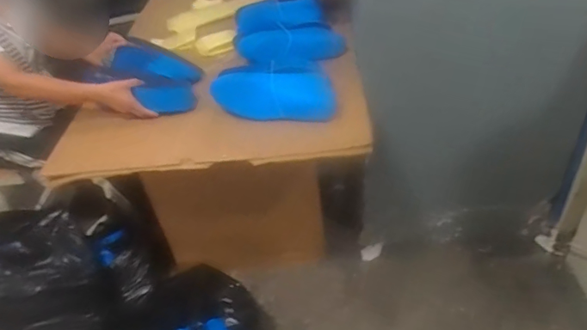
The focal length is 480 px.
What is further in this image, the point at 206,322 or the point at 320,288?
the point at 320,288

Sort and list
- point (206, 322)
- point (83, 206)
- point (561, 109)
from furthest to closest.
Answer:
point (83, 206) > point (561, 109) > point (206, 322)

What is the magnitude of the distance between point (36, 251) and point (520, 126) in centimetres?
139.8

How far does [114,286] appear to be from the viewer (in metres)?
1.408

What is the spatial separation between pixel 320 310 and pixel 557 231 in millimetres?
786

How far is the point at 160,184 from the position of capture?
5.048ft

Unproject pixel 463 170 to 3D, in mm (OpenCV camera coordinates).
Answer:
(532, 18, 1512)

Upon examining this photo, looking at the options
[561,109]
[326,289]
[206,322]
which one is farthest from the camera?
[326,289]

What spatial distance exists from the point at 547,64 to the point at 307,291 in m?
0.963

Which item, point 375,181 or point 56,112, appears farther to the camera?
point 375,181

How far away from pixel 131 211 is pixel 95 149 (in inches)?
11.64

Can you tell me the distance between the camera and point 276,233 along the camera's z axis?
63.27 inches

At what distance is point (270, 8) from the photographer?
140.0 cm

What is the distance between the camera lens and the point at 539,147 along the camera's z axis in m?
1.410

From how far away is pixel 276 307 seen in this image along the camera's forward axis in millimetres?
1528

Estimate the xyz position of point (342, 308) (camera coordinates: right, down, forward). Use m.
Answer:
(0.155, 0.450, 1.515)

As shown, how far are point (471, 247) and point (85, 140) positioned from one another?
120.3 centimetres

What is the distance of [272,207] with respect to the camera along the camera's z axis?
1606 mm

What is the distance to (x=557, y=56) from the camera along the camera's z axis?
1.272m

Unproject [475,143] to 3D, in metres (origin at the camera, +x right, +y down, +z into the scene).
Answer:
(0.555, -0.064, 1.472)

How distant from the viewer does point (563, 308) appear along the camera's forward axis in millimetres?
1426

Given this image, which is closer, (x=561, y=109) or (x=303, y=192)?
(x=561, y=109)

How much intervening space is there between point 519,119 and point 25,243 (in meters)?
1.413
